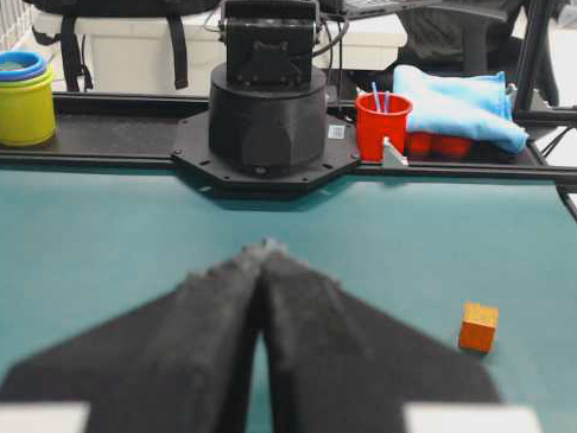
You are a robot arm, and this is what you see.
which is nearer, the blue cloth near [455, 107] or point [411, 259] Point [411, 259].
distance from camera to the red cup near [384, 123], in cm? About 82.4 centimeters.
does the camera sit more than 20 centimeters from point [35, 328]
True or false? True.
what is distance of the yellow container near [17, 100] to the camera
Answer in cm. About 82.5 centimeters.
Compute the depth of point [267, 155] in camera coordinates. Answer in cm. About 75.8 centimeters.
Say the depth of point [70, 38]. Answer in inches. About 51.6 inches.
